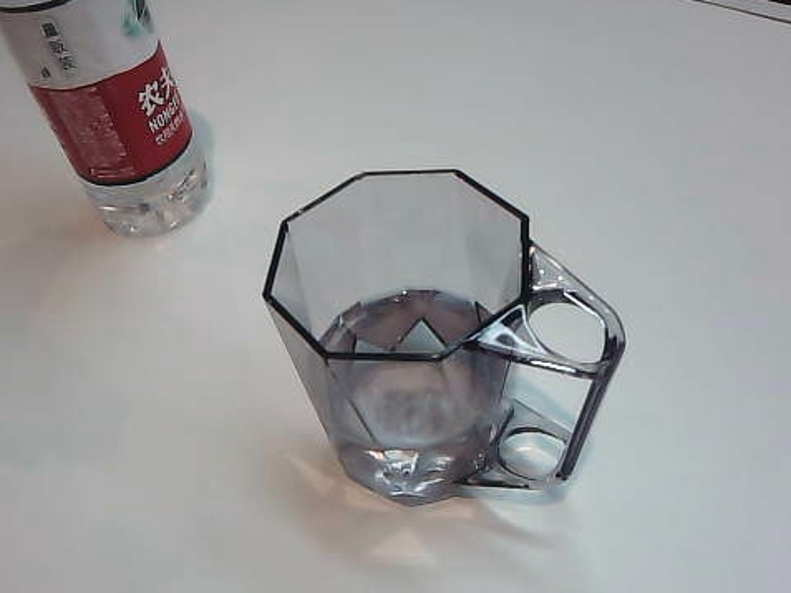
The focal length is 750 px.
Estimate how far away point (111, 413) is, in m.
0.332
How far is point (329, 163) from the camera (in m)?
0.410
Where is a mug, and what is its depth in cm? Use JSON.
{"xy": [410, 280], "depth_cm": 27.4}
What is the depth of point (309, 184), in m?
0.402
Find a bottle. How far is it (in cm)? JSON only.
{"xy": [82, 40], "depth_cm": 30.7}
